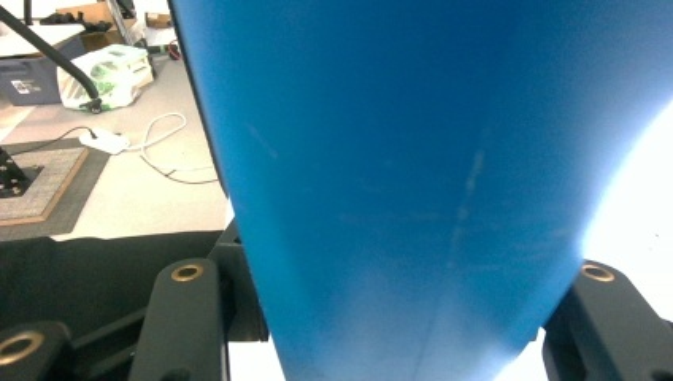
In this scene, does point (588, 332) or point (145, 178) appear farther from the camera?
point (145, 178)

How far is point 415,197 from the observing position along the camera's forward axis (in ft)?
0.147

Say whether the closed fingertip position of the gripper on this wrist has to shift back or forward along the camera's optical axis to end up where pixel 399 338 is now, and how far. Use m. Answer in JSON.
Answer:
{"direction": "back", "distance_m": 0.049}

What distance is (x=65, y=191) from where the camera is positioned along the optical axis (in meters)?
1.643

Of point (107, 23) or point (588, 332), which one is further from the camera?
point (107, 23)

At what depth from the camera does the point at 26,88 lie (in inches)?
93.28

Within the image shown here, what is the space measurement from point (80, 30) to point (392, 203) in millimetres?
3513

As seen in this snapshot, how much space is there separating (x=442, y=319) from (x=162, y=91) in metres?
2.768

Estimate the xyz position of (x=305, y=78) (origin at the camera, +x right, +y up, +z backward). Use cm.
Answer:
(-0.3, 1.2, -3.8)

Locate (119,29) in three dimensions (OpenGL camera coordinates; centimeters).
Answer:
(-175.3, 130.4, -277.8)

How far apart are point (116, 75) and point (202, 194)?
150.2 cm

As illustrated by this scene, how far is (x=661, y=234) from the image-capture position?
26.2 centimetres

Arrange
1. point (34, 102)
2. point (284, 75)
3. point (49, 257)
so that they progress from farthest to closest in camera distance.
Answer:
point (34, 102) > point (49, 257) > point (284, 75)

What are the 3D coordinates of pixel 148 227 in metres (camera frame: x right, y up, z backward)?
(-0.761, -0.153, -1.395)

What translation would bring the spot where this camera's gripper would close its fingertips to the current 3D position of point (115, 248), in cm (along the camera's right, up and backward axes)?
(-25.7, -5.9, -27.2)

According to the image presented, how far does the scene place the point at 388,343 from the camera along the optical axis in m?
0.064

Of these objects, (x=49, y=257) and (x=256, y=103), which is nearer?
(x=256, y=103)

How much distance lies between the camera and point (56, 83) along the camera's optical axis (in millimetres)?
2348

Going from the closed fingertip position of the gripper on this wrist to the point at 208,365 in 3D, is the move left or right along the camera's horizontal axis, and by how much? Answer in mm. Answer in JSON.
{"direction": "left", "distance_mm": 28}

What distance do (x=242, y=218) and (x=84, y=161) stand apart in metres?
2.230

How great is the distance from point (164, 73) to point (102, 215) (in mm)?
1573

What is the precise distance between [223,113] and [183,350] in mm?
38

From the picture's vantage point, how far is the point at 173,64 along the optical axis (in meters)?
2.776

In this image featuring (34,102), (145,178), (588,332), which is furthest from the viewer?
(34,102)

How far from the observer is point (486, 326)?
0.206 ft

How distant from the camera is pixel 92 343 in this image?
0.204ft

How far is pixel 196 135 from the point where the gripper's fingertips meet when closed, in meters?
1.987
